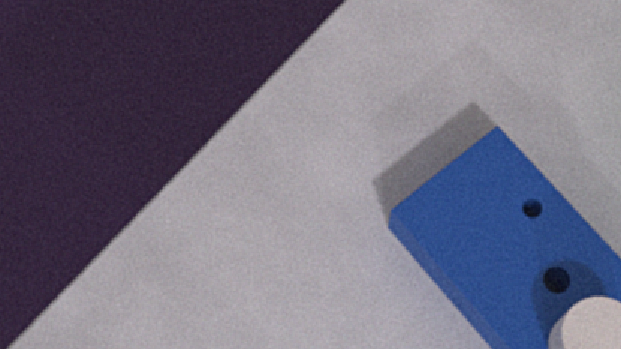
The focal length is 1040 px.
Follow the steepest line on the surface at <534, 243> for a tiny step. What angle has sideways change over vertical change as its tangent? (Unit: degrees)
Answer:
Around 90°.
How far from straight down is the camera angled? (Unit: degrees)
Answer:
Around 19°.
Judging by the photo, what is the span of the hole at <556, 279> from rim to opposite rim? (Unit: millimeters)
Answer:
Around 12 millimeters.
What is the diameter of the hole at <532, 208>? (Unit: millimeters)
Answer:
Around 9 millimeters.
